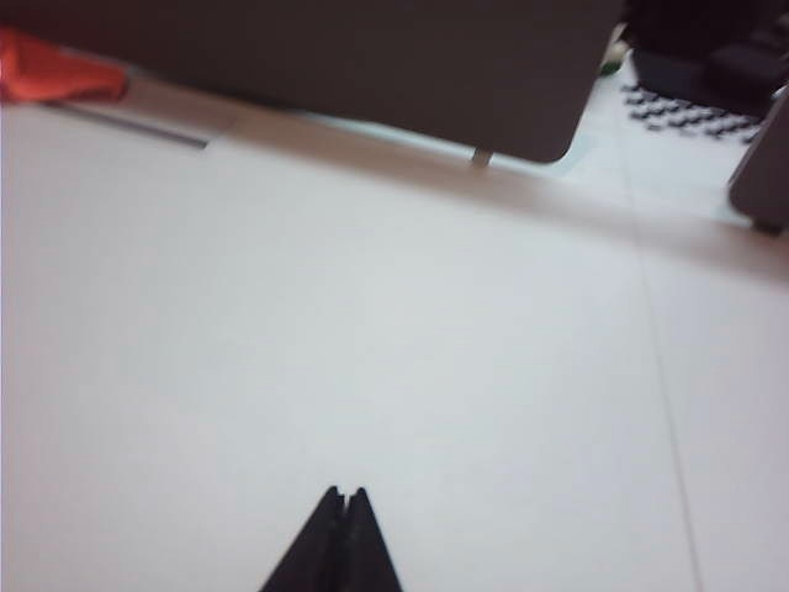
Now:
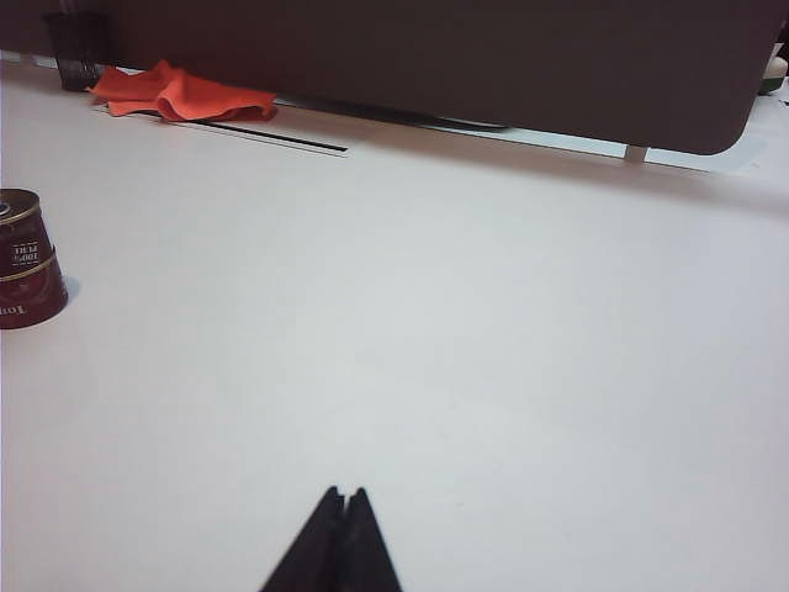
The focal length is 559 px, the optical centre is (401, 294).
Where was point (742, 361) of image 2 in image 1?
[529, 394]
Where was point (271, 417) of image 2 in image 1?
[139, 488]
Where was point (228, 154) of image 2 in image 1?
[77, 153]
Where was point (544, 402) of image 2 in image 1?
[373, 448]
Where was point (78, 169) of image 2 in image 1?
out of view
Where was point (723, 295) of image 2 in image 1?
[526, 325]
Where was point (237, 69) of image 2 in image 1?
[80, 35]
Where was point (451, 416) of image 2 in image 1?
[297, 470]
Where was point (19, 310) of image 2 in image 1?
out of view
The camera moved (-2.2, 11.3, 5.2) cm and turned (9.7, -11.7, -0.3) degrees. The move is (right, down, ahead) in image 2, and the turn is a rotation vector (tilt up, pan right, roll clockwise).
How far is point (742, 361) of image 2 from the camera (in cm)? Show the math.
Same point in image 1: (529, 394)
Lens distortion: small
With the camera's turn undone = (529, 394) rotated by (-9.7, 11.7, 0.3) degrees = (666, 509)
Parallax in y = 509 - 361 = 148 px
Pixels from centre = 509 - 294 = 215 px
Depth = (focal length * move down - pixels from centre * move ahead) / parallax = (559 * 11.3 - 215 * 5.2) / 148 = (6316.7 - 1118) / 148 = 5198.7 / 148 = 35.1 cm
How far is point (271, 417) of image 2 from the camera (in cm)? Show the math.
Same point in image 1: (139, 488)
Lens distortion: small
With the camera's turn undone = (139, 488) rotated by (-9.7, 11.7, 0.3) degrees = (253, 582)
Parallax in y = 582 - 417 = 165 px
Pixels from centre = 582 - 294 = 288 px
Depth = (focal length * move down - pixels from centre * move ahead) / parallax = (559 * 11.3 - 288 * 5.2) / 165 = (6316.7 - 1497.6) / 165 = 4819.1 / 165 = 29.2 cm
